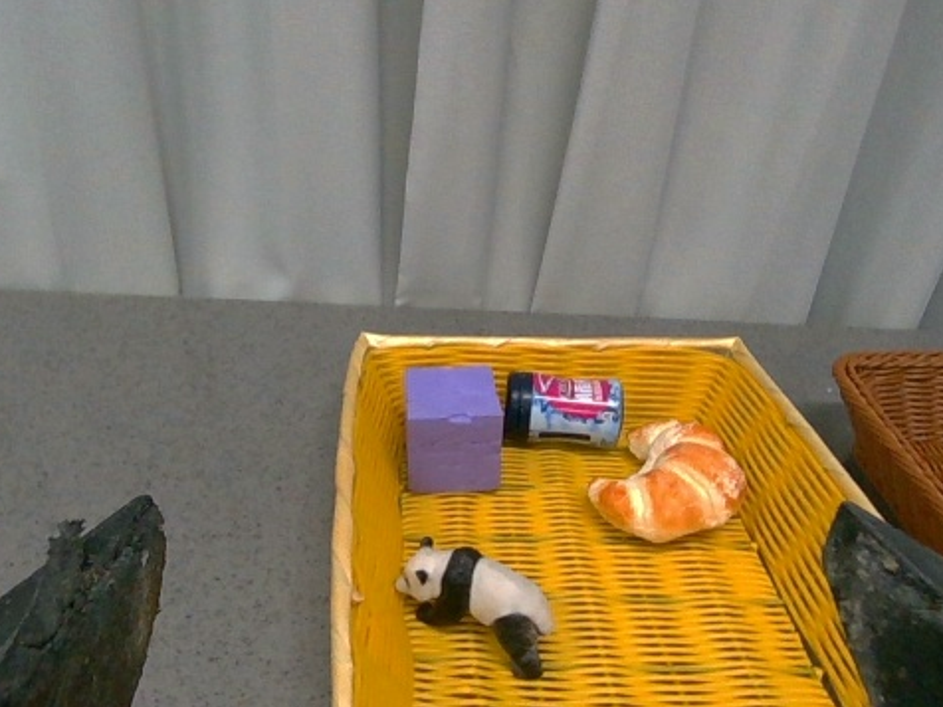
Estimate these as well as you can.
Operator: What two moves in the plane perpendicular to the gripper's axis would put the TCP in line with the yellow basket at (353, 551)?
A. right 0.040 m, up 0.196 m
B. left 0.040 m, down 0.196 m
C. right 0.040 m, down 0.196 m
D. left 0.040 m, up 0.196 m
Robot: B. left 0.040 m, down 0.196 m
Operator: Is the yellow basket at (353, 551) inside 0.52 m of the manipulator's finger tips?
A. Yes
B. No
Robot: A. Yes
